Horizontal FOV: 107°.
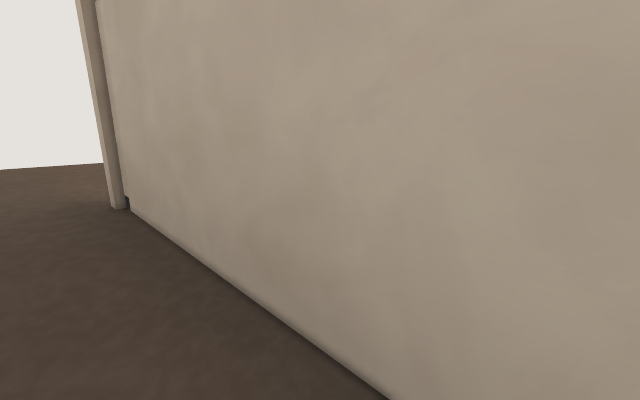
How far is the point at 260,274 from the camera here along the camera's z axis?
0.808m

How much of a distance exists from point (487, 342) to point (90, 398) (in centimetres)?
85.5

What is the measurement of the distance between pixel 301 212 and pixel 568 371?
1.905ft

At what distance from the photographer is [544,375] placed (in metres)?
0.412

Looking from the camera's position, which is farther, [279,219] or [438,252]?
[279,219]

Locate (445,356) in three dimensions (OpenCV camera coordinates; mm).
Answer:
(266, 332, 504)

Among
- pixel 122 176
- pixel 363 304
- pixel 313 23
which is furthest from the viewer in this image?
pixel 122 176

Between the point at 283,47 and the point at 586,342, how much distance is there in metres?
0.796

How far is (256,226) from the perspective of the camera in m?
0.766

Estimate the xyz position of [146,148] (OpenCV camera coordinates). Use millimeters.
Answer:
(-795, -236, 1091)

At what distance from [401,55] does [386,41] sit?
41 millimetres

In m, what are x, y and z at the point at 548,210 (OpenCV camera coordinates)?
(0.349, 0.016, 0.364)

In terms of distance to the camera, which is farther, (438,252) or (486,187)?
(438,252)

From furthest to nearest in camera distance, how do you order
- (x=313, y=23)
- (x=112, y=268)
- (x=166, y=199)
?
(x=166, y=199) → (x=112, y=268) → (x=313, y=23)

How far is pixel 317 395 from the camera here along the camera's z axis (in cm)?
59.9

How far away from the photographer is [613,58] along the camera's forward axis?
0.982 feet

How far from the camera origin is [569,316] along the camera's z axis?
377mm

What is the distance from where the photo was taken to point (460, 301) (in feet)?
1.522

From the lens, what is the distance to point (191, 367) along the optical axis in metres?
0.623

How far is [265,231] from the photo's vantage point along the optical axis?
29.38 inches

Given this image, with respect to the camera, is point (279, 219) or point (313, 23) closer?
point (313, 23)

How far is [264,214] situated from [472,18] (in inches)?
24.98

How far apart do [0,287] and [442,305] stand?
132.5 cm
